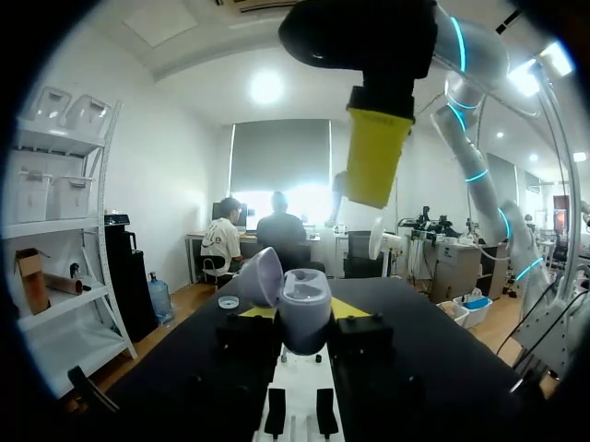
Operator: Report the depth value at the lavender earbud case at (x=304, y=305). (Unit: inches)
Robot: 3.2 inches
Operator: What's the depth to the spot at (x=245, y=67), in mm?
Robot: 1446 millimeters
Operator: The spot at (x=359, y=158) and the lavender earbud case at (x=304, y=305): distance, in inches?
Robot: 2.6 inches
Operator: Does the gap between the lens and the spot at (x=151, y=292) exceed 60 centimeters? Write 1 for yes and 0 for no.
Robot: 1
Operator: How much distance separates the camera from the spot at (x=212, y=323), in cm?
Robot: 38.5 centimeters
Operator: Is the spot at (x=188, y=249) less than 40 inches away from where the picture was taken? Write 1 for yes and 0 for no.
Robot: 0
